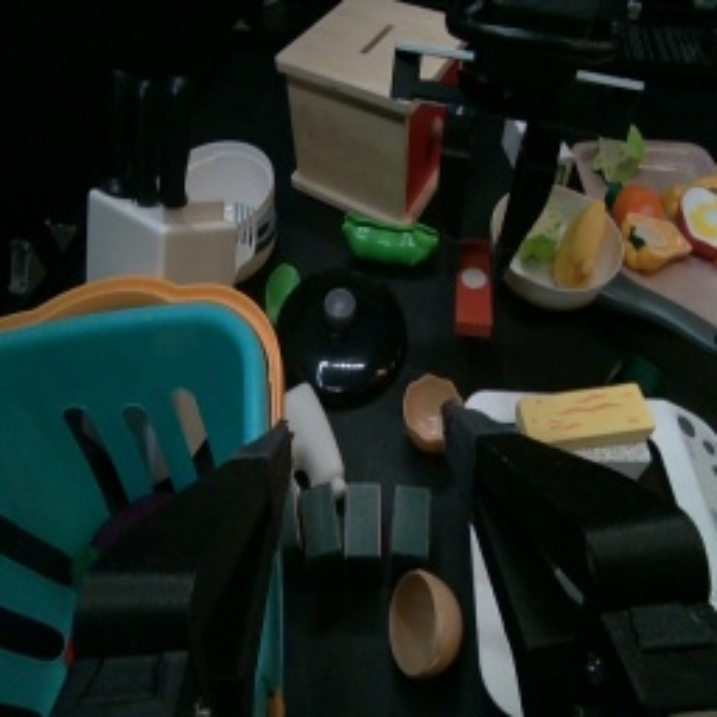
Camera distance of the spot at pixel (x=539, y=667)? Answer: roughly 99 mm
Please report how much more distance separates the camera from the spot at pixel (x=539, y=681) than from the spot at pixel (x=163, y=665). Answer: roughly 29 mm
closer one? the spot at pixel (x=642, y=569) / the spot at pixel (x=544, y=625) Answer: the spot at pixel (x=642, y=569)
